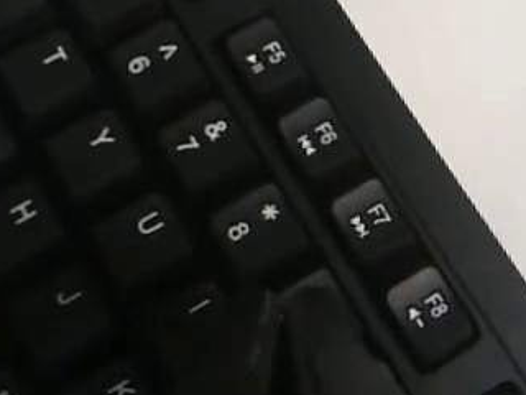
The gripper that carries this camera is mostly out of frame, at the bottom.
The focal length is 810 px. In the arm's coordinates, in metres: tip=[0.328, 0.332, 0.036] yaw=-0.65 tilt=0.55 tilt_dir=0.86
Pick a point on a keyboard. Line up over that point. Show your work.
Keyboard: pixel (68, 104)
Going straight down, the gripper lands at: (269, 376)
Offset right in the picture ~ -0.040 m
Offset up in the picture ~ 0.049 m
Picture right, in the arm's axes = (cos(yaw), sin(yaw)) = (cos(-0.65), sin(-0.65)) = (0.796, -0.605)
Picture up, in the arm's axes = (-sin(yaw), cos(yaw)) = (0.605, 0.796)
Move = offset right * picture right + offset up * picture up = -0.040 * (0.796, -0.605) + 0.049 * (0.605, 0.796) = (-0.002, 0.063) m
Target = tip + move = (0.328, 0.332) + (-0.002, 0.063) = (0.326, 0.395) m
Distance to move = sqrt((-0.002)**2 + 0.063**2) = 0.063 m
Lined up already (within 0.02 m)? 0.063 >= 0.02, so no
